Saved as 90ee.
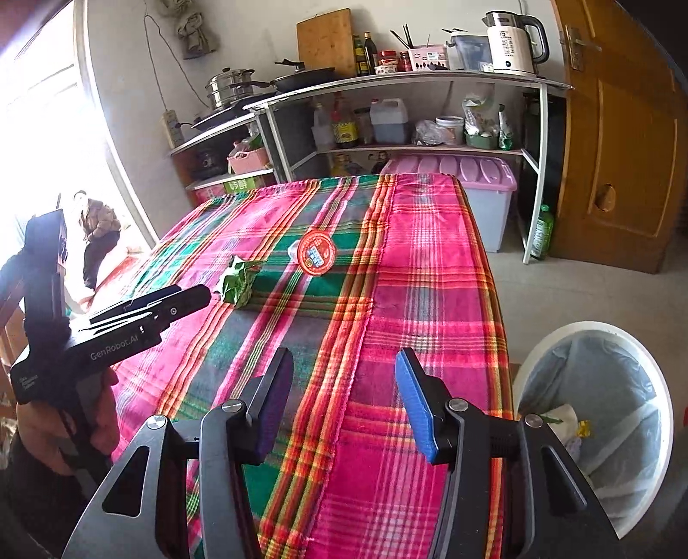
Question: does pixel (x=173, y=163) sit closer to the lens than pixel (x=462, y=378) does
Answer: No

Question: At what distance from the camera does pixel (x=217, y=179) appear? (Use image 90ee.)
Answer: About 1.185 m

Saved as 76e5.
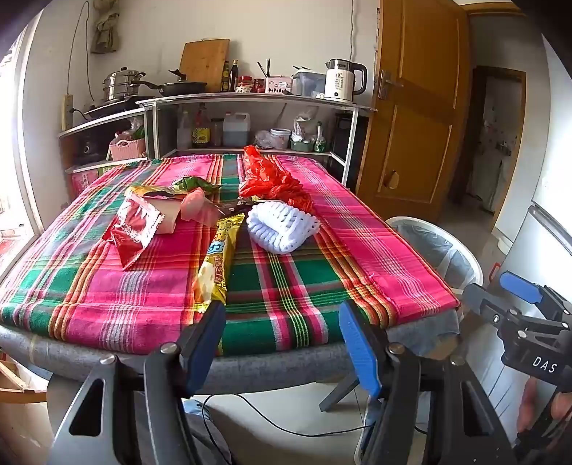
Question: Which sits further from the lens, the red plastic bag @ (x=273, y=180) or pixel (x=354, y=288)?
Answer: The red plastic bag @ (x=273, y=180)

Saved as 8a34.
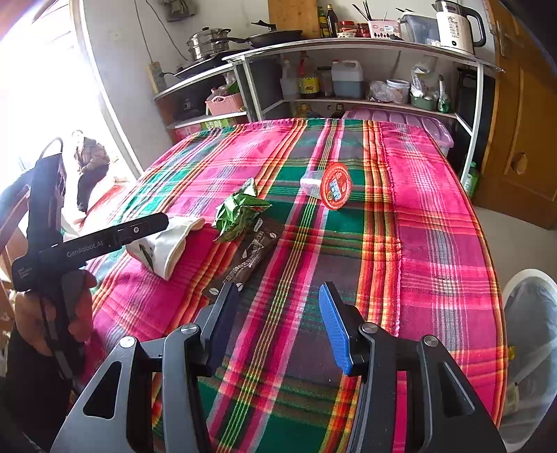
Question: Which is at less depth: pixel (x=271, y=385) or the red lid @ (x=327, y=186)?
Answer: Pixel (x=271, y=385)

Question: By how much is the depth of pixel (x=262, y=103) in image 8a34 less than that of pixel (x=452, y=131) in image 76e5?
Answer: 0.184 m

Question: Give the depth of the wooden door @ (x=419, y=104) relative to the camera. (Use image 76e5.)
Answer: About 1.004 m

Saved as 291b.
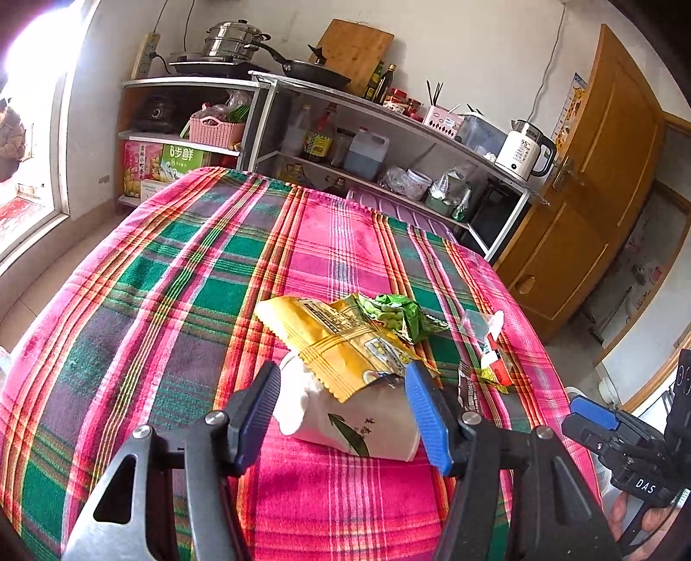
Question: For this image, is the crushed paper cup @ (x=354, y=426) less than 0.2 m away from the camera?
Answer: Yes

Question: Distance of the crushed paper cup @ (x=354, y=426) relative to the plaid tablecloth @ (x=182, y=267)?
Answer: About 0.185 m

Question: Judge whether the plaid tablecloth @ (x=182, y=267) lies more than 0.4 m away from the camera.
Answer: No

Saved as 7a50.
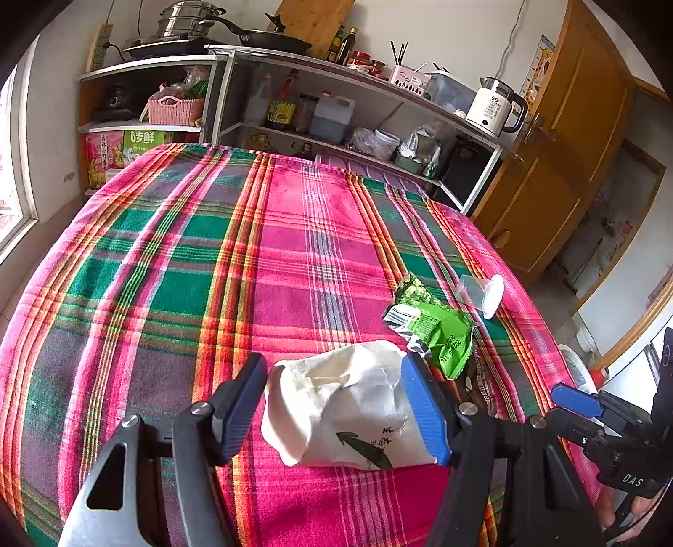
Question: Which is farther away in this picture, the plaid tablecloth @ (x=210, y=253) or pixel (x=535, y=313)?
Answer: Pixel (x=535, y=313)

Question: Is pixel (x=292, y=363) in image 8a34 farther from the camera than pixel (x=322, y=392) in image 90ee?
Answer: No

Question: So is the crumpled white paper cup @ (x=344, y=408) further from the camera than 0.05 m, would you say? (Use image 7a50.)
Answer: Yes

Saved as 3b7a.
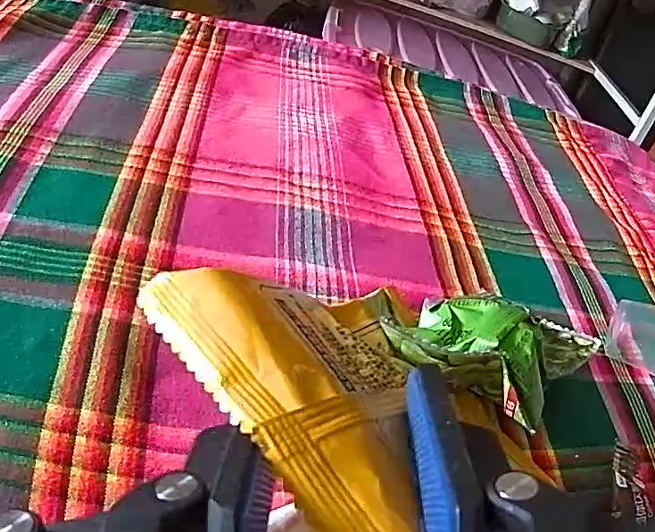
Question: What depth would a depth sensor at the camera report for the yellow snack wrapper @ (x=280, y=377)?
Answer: About 0.099 m

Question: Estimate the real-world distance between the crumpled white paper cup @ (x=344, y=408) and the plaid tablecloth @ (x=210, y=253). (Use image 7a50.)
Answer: About 0.146 m

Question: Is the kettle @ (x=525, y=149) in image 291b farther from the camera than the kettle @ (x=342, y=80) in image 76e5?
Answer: No

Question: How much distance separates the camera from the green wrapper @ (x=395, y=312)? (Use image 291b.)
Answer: About 0.208 m

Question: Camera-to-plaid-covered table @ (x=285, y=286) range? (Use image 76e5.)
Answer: About 0.196 m

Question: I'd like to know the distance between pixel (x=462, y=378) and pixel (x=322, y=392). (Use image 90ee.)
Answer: About 0.098 m

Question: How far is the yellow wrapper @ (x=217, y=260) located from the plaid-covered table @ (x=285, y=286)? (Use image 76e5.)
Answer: About 0.064 m

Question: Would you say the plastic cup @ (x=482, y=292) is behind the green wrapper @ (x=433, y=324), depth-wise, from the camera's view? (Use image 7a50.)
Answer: Yes

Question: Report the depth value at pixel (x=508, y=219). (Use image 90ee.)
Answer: About 1.089 m

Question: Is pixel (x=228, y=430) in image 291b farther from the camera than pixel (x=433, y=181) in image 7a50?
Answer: No

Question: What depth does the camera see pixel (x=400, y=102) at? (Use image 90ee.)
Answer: About 0.903 m

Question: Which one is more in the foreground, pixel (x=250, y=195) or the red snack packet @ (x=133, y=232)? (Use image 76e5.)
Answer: The red snack packet @ (x=133, y=232)

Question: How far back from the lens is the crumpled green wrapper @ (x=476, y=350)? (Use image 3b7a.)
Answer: About 0.162 m

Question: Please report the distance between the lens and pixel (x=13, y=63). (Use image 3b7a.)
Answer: About 0.260 m

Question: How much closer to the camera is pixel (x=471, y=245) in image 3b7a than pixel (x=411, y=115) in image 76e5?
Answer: 0.785 m

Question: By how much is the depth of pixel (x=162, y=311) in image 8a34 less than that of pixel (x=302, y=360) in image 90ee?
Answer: 0.034 m

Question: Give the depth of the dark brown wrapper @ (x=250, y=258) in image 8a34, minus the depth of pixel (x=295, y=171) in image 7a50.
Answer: -0.155 m

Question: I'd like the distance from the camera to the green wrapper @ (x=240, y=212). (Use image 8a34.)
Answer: About 0.197 m

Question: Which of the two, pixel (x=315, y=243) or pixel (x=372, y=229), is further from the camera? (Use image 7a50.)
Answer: Pixel (x=372, y=229)

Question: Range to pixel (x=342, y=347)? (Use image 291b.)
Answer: About 0.144 m

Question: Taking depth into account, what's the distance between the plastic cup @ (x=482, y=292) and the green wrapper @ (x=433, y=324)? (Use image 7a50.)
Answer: About 0.103 m

